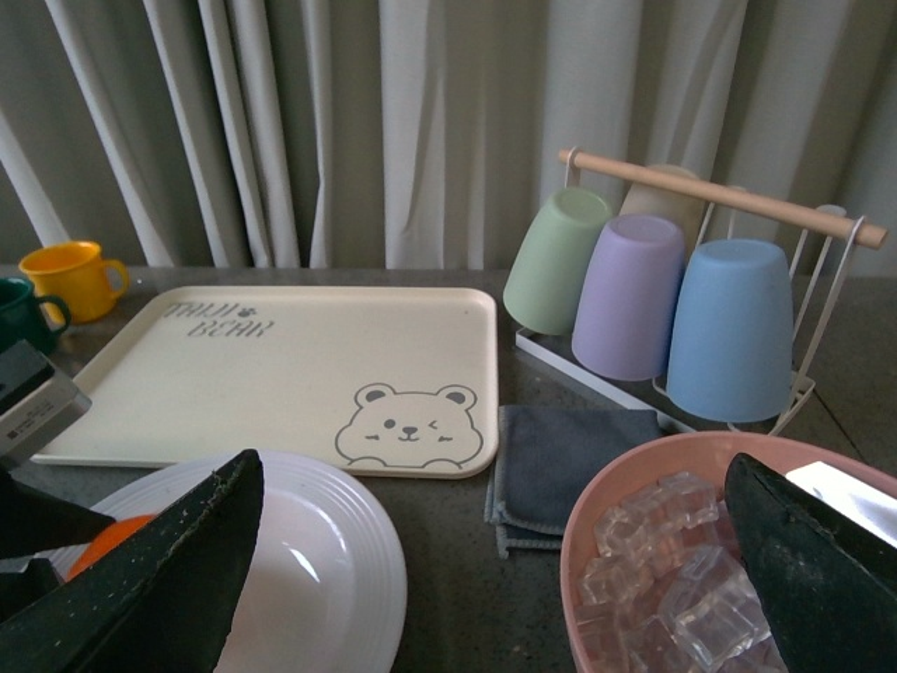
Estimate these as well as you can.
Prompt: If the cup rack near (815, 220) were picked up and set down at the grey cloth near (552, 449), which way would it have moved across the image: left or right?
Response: left

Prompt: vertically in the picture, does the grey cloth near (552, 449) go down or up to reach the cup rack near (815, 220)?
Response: up

